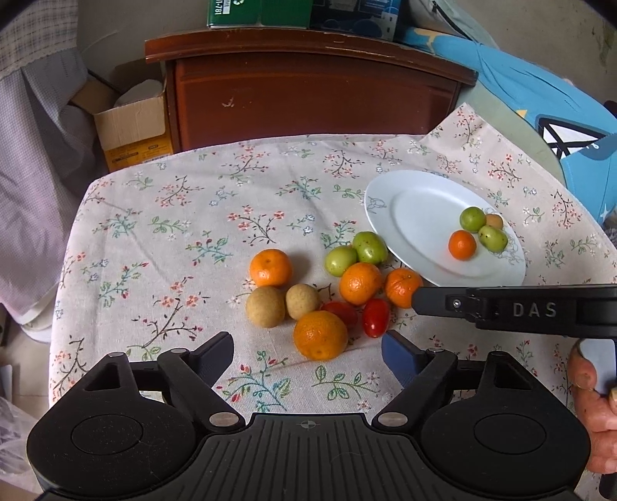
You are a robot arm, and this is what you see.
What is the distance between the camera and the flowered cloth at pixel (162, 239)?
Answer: ~24.3 centimeters
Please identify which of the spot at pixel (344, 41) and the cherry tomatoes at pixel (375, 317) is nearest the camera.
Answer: The cherry tomatoes at pixel (375, 317)
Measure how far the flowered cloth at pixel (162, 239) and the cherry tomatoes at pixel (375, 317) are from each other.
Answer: ~19.8 centimeters
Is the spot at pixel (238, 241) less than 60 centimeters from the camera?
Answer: Yes
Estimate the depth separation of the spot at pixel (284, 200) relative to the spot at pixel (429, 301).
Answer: ~12.3 centimeters
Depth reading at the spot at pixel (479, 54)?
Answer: ~32.6 centimeters
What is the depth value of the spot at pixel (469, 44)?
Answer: ~34.0 centimeters
